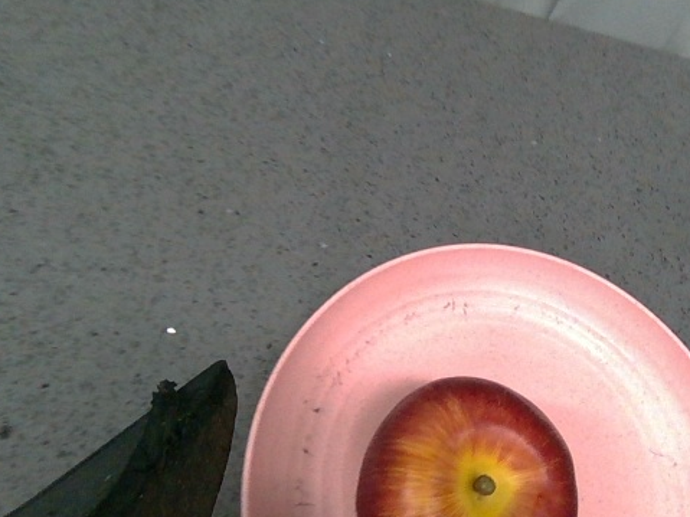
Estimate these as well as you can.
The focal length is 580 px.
How far must you still advance to be level with the apple, in centimetres? Format: JSON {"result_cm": 4.7}
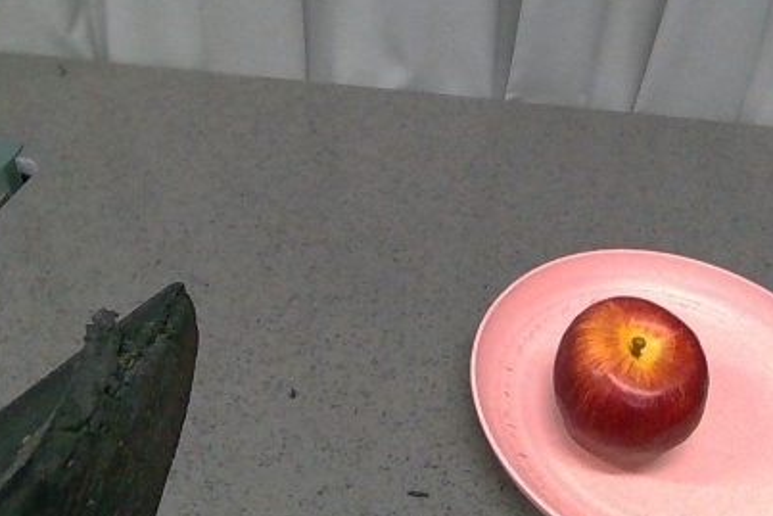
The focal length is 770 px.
How far must you still advance to be level with the apple, in centimetres? Format: JSON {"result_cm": 20.4}
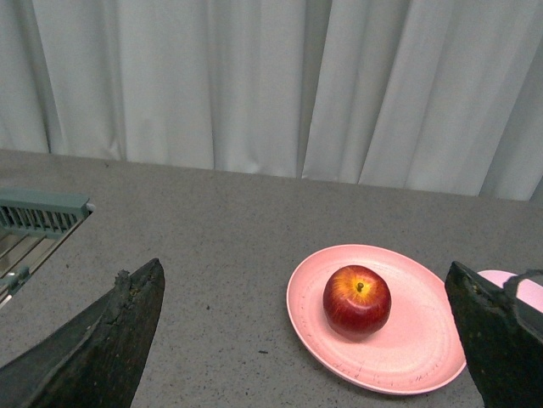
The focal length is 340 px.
How far must you still advance to be level with the apple, in centimetres? Format: JSON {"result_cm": 19.7}
